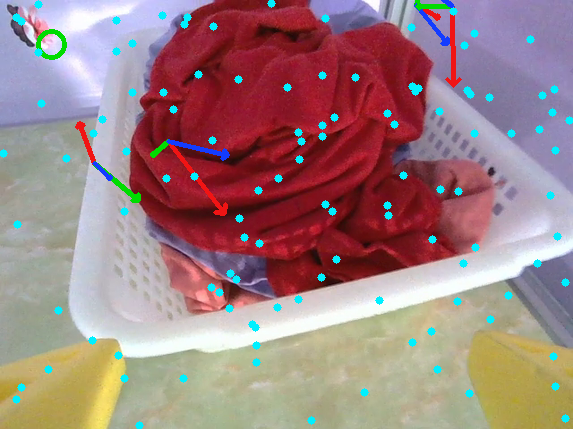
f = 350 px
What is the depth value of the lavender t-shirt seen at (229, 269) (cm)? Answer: Approx. 22.8 cm
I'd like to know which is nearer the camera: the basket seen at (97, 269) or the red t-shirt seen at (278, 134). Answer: The basket
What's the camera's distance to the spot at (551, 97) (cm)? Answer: Approx. 29.4 cm
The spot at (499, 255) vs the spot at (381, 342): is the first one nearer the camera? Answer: Yes
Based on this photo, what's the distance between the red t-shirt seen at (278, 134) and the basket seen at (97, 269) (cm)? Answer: Approx. 12.4 cm
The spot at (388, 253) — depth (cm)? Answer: Approx. 19.1 cm
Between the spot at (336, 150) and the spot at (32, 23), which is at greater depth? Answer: The spot at (32, 23)
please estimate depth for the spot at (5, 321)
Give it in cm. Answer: Approx. 24.9 cm
